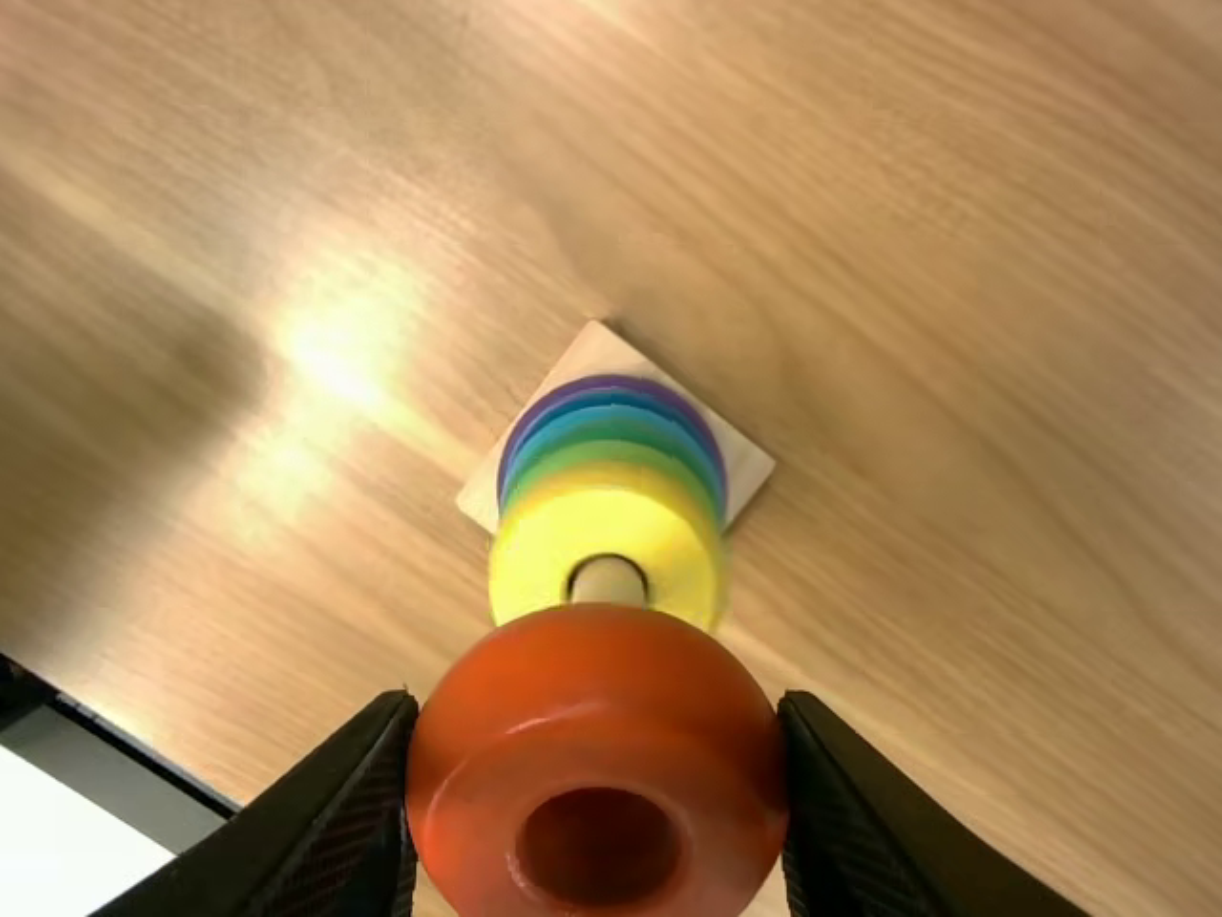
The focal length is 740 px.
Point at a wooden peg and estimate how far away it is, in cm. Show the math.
Location: (606, 583)
Edge pixels: (571, 578), (647, 583)
Size in pixels = sqrt((647 - 571)^2 + (583 - 578)^2) = 76 px
Physical size: about 1.5 cm
Distance = focal length * physical size / size in pixels = 740 * 1.5 / 76 = 14.6 cm
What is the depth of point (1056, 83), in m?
0.257
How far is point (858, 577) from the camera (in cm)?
28.9
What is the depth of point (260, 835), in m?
0.062
